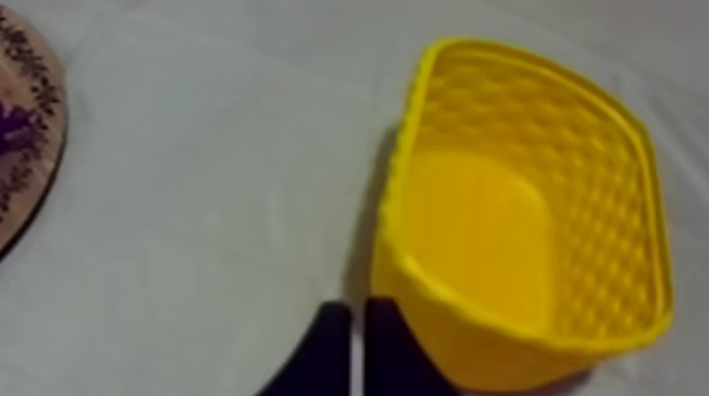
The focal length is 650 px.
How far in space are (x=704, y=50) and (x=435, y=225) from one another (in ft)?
1.32

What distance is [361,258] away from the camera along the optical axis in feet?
1.38

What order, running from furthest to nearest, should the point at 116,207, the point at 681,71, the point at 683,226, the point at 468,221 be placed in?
the point at 681,71 > the point at 683,226 > the point at 468,221 > the point at 116,207

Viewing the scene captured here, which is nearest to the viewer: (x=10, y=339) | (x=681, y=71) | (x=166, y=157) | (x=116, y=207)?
(x=10, y=339)

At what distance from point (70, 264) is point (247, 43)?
0.770 feet

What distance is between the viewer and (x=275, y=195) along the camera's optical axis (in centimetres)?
43.0

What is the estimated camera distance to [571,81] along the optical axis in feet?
1.43

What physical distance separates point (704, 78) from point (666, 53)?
0.198ft

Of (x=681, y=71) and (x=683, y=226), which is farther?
(x=681, y=71)

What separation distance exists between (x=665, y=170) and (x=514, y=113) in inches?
7.95

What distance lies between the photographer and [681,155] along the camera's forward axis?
580 mm

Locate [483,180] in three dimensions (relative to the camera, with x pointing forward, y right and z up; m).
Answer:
(0.486, 0.098, 0.013)

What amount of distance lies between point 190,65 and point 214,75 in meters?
0.02

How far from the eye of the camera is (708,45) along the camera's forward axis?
60.7cm

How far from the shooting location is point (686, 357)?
0.44m

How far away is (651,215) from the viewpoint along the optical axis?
387mm

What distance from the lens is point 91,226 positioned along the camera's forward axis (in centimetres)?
37.9

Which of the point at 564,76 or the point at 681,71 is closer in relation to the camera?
the point at 564,76

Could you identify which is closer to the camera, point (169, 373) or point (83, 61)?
point (169, 373)

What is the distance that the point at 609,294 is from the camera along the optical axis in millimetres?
392

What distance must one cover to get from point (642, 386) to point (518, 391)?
10.5 centimetres

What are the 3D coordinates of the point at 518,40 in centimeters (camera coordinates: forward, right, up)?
(60.7, 16.1, 15.6)

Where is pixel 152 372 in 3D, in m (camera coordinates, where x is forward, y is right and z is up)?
(0.340, -0.113, -0.098)
